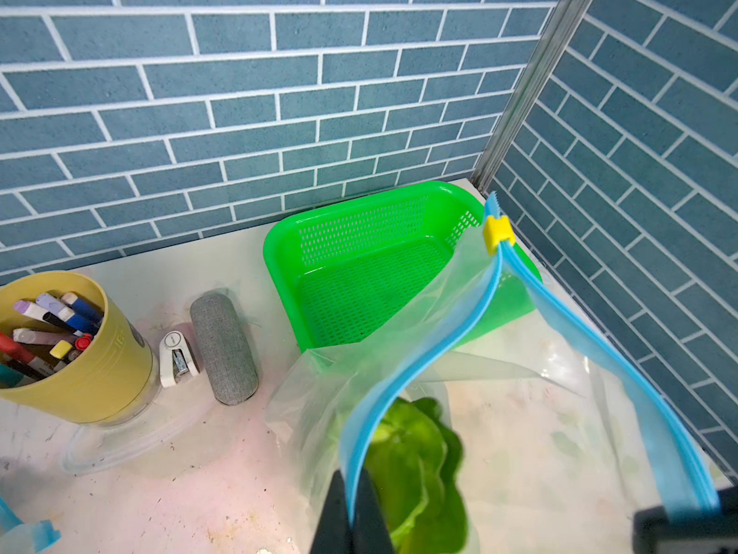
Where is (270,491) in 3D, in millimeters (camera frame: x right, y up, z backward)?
(-117, -238, -349)

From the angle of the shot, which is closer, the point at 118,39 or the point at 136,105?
the point at 118,39

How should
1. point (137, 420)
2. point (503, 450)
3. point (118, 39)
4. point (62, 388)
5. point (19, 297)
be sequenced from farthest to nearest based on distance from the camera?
point (503, 450), point (137, 420), point (118, 39), point (19, 297), point (62, 388)

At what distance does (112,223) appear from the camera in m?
0.45

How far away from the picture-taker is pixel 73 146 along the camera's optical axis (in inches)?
14.34

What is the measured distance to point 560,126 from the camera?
2.036 ft

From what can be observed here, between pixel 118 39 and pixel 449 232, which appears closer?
pixel 118 39

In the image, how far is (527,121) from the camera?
67.2 centimetres

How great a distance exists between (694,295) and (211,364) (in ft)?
2.36

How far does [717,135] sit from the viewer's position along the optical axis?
45.2cm

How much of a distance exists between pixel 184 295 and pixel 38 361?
19.2cm

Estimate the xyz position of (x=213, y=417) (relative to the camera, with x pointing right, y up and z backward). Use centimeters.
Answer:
(-20.1, -17.0, -37.9)

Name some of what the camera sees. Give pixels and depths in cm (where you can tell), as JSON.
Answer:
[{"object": "chinese cabbages", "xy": [416, 460]}, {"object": "yellow slider", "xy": [497, 233]}, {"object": "green basket", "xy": [349, 230], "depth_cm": 52.3}, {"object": "clear zipper bag", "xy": [396, 345]}, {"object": "grey case", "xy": [224, 347], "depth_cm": 40.0}, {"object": "white stapler", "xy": [176, 354], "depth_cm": 39.2}]

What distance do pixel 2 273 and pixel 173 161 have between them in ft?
0.97

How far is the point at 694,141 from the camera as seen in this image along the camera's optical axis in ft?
1.54

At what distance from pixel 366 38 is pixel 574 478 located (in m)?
0.63

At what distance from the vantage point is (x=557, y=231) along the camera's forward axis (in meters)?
0.67

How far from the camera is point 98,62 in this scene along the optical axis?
0.33m
